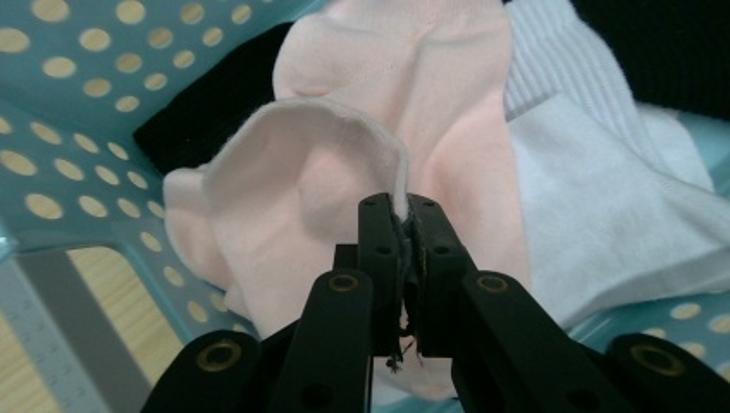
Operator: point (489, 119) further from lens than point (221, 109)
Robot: no
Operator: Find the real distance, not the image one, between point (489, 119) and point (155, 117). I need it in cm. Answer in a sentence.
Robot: I'd say 14.0 centimetres.
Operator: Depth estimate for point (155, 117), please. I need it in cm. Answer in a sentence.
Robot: The depth is 16.3 centimetres.
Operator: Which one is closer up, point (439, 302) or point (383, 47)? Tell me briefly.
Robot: Point (439, 302), I think.
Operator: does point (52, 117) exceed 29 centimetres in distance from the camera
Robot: no
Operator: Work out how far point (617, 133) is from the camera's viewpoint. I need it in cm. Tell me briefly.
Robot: About 13.5 centimetres from the camera.
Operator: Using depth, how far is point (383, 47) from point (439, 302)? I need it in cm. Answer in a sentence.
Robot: It's about 10.3 centimetres.
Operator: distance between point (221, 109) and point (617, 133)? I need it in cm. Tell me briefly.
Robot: Estimated: 15.8 centimetres.
